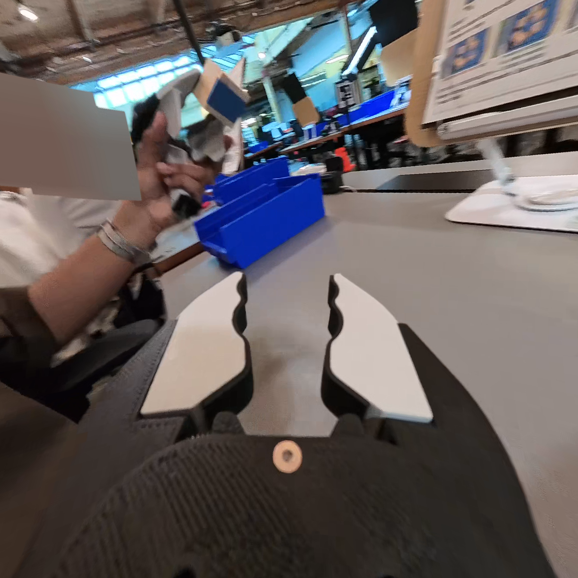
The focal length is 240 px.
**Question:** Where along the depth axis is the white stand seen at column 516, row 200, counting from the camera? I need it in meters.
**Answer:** 0.366 m.

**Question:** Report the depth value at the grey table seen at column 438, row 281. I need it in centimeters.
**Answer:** 30.0 cm.

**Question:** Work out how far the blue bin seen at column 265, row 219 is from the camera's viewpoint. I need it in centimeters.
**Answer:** 52.0 cm.

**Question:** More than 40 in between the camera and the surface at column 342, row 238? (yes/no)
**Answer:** No.

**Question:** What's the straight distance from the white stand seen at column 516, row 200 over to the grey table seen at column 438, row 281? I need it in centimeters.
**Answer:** 21.2 cm.

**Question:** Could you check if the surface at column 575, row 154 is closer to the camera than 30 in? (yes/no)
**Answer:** Yes.

